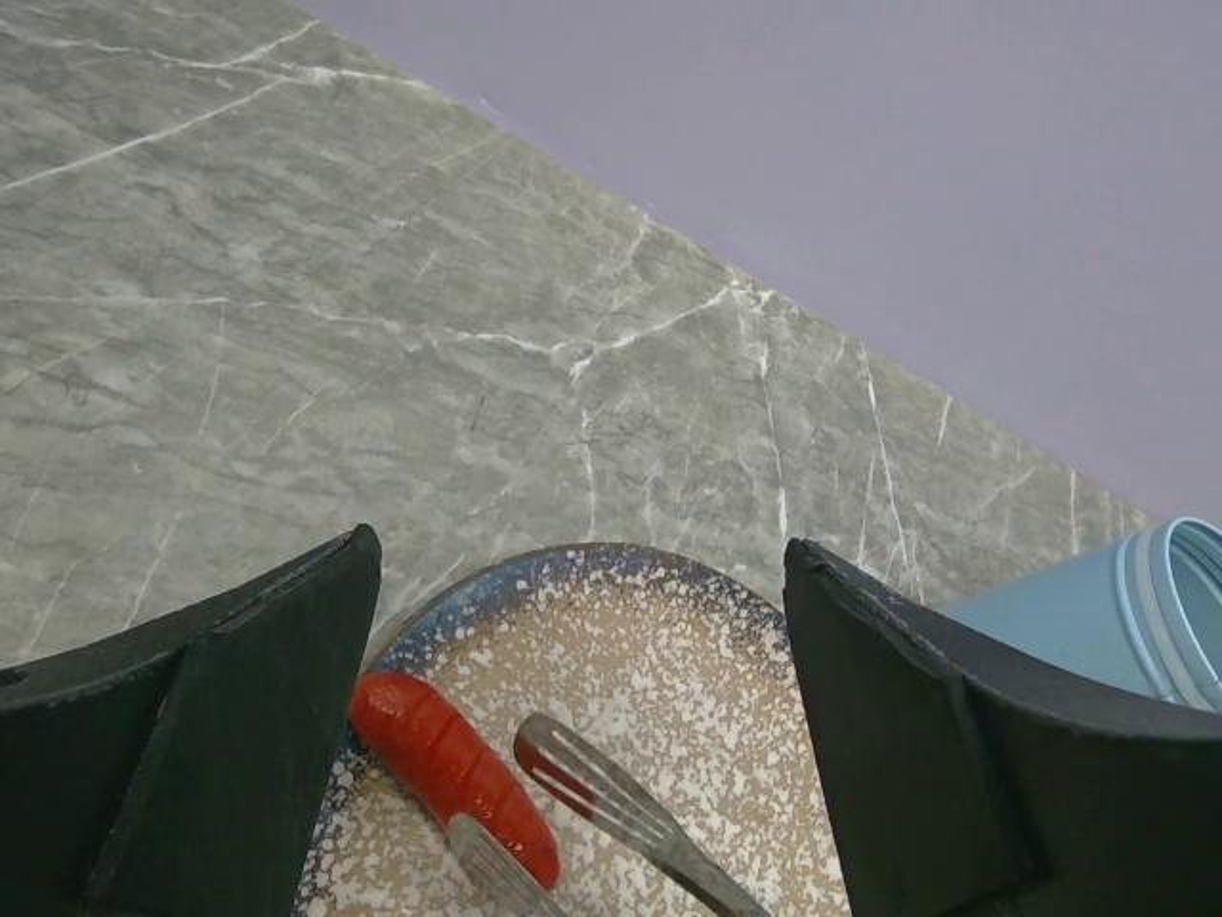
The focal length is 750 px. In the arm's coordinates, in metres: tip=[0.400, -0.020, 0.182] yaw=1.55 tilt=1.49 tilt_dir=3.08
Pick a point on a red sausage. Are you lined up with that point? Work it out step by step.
Red sausage: pixel (405, 721)
Going straight down, the gripper lands at: (390, 714)
Gap right in the picture ≈ 0.006 m
Gap up in the picture ≈ -0.002 m
Picture right, in the arm's axes = (cos(yaw), sin(yaw)) = (cos(1.55), sin(1.55)) = (0.021, 1.000)
Picture up, in the arm's axes = (-sin(yaw), cos(yaw)) = (-1.000, 0.021)
Move = gap right × picture right + gap up × picture up = 0.006 × (0.021, 1.000) + (-0.002) × (-1.000, 0.021) = (0.002, 0.006) m
New position = tip + move = (0.400, -0.020) + (0.002, 0.006) = (0.402, -0.014) m
Length of the move = √(0.002² + 0.006²) = 0.006 m
Lined up (within 0.02 m)? 0.006 < 0.02, so yes
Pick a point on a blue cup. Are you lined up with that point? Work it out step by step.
Blue cup: pixel (1127, 612)
Going straight down, the gripper lands at: (390, 714)
Gap right in the picture ≈ 0.266 m
Gap up in the picture ≈ 0.056 m
Picture right, in the arm's axes = (cos(yaw), sin(yaw)) = (cos(1.55), sin(1.55)) = (0.021, 1.000)
Picture up, in the arm's axes = (-sin(yaw), cos(yaw)) = (-1.000, 0.021)
Move = gap right × picture right + gap up × picture up = 0.266 × (0.021, 1.000) + 0.056 × (-1.000, 0.021) = (-0.050, 0.267) m
New position = tip + move = (0.400, -0.020) + (-0.050, 0.267) = (0.350, 0.247) m
Length of the move = √((-0.050)² + 0.267²) = 0.272 m
Lined up (within 0.02 m)? 0.272 ≥ 0.02, so no
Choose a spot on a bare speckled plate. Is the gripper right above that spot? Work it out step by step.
Bare speckled plate: pixel (659, 658)
Going straight down, the gripper lands at: (390, 714)
Gap right in the picture ≈ 0.120 m
Gap up in the picture ≈ 0.049 m
Picture right, in the arm's axes = (cos(yaw), sin(yaw)) = (cos(1.55), sin(1.55)) = (0.021, 1.000)
Picture up, in the arm's axes = (-sin(yaw), cos(yaw)) = (-1.000, 0.021)
Move = gap right × picture right + gap up × picture up = 0.120 × (0.021, 1.000) + 0.049 × (-1.000, 0.021) = (-0.046, 0.121) m
New position = tip + move = (0.400, -0.020) + (-0.046, 0.121) = (0.354, 0.101) m
Length of the move = √((-0.046)² + 0.121²) = 0.129 m
Lined up (within 0.02 m)? 0.129 ≥ 0.02, so no
